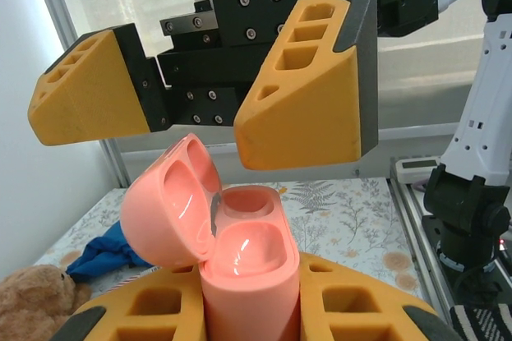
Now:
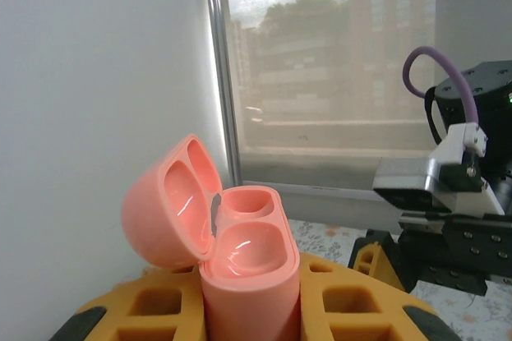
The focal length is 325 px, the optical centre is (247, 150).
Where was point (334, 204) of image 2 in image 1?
[225, 160]
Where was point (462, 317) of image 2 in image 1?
[346, 254]
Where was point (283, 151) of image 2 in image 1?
hidden
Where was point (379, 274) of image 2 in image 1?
hidden
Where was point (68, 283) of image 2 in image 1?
out of view
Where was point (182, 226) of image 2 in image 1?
on the gripper
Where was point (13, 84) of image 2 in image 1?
out of view
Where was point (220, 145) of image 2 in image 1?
hidden
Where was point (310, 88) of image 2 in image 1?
hidden
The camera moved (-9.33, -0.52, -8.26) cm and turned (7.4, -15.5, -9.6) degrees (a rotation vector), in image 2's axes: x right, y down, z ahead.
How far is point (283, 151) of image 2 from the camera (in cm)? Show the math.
In image 1: hidden, so can't triangulate
Depth: about 100.8 cm
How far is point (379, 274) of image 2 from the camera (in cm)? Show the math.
In image 1: hidden, so can't triangulate
Depth: about 25.1 cm
